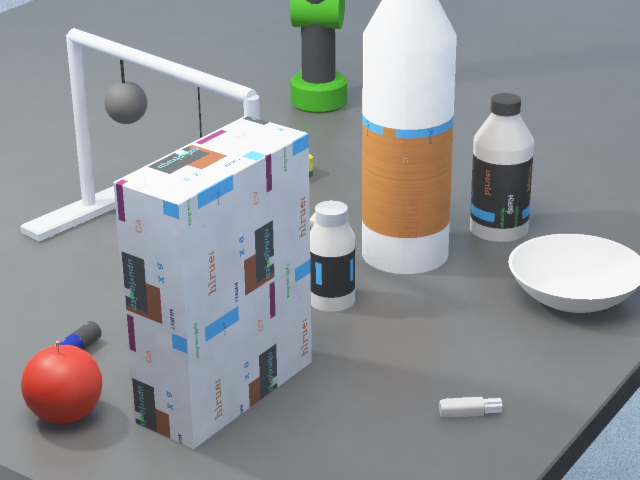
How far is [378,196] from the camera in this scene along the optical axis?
53.98 inches

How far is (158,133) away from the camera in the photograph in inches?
67.52

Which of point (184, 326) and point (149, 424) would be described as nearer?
point (184, 326)

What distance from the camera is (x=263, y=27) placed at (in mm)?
2056

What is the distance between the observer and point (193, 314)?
1.092m

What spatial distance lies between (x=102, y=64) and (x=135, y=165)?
0.342 metres

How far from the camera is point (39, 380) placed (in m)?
1.144

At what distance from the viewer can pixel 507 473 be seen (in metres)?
1.111

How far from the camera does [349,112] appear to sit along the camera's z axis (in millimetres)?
1768

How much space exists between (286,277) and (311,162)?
0.425m

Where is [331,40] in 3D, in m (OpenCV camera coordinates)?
(0.014, -0.246, 1.743)

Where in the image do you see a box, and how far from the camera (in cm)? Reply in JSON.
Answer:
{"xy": [215, 276], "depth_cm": 110.2}

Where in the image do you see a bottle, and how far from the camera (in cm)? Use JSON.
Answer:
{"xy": [502, 173], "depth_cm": 142.2}

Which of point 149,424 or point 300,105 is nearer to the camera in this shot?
point 149,424

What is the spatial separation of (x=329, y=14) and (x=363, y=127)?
0.383 m

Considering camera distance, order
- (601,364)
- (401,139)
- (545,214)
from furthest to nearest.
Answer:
(545,214) → (401,139) → (601,364)

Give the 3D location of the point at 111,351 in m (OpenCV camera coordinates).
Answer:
(-0.188, 0.101, 1.276)

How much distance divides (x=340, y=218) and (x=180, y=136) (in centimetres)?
45.9

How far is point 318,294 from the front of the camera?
1.331 m
